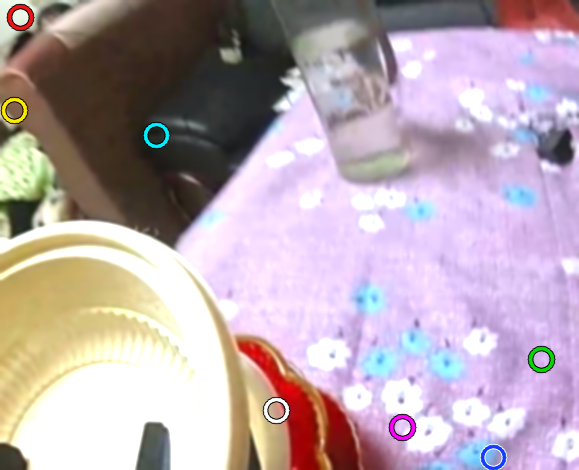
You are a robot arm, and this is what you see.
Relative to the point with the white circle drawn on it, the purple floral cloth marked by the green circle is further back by 9.4 centimeters.
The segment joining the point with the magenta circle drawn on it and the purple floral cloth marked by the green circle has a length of 9.3 centimeters.
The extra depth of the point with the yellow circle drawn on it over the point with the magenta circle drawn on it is 90.4 centimeters.
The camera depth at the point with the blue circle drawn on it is 20.8 centimeters.
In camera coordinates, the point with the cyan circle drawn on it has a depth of 131.5 centimeters.
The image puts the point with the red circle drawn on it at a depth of 217.0 centimeters.
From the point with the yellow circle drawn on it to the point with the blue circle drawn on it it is 137.1 centimeters.
